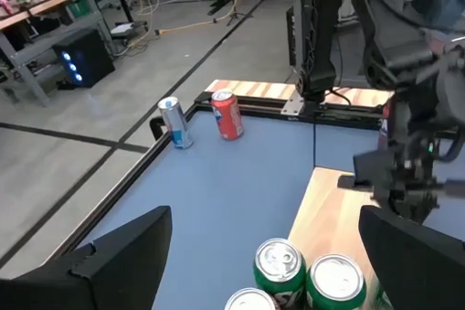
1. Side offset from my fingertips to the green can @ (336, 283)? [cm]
9.4cm to the right
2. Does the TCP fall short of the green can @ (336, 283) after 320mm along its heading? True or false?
false
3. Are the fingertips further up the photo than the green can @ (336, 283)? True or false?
true
